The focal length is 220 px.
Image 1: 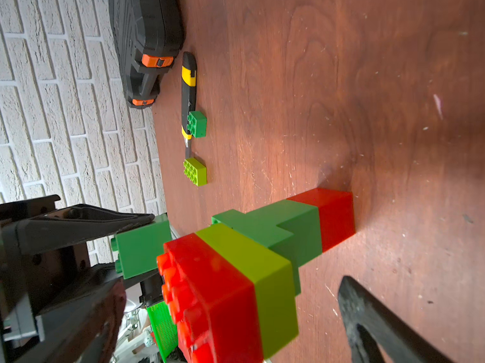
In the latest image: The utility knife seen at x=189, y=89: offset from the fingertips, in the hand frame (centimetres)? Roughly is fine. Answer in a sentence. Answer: In gripper coordinates, the offset from the fingertips to the utility knife seen at x=189, y=89 is 7 cm left, 4 cm up and 31 cm forward.
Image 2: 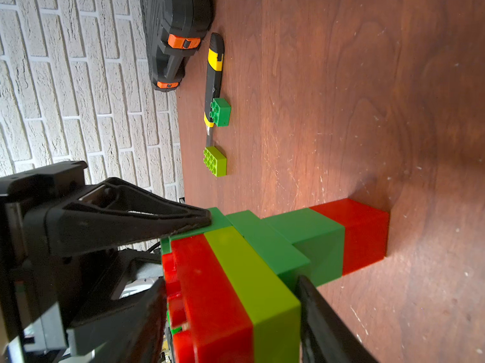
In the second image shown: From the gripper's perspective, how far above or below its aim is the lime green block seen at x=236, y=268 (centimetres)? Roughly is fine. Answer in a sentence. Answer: On the wrist cam picture, the lime green block seen at x=236, y=268 is away from where the fingers aim, vertically, by 1 cm up.
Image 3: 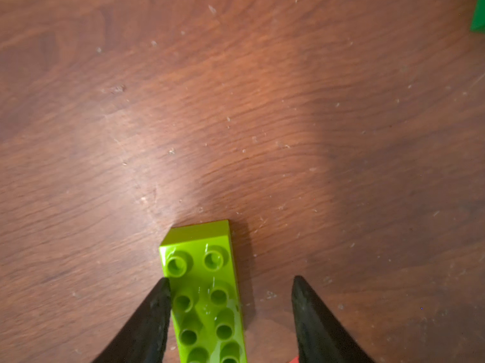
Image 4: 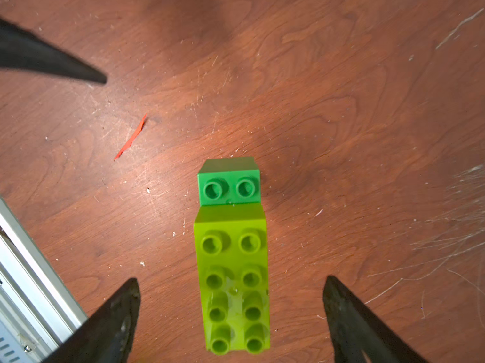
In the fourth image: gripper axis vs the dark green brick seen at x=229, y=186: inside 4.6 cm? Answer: Yes.
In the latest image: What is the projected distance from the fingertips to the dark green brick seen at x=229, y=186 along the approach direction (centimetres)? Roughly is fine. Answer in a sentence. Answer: The forward distance from the fingertips along the gripper's pointing direction to the dark green brick seen at x=229, y=186 is 3 cm.
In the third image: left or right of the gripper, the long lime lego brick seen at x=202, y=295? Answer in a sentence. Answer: Relative to the end effector, the long lime lego brick seen at x=202, y=295 falls on the left.
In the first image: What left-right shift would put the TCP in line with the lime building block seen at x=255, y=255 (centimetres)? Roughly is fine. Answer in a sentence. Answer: In the left-right direction, the lime building block seen at x=255, y=255 is displaced from the claw by 1 cm right.
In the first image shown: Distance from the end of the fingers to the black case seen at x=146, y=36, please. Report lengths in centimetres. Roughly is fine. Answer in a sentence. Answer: The separation between the fingertips and the black case seen at x=146, y=36 measures 37 cm.
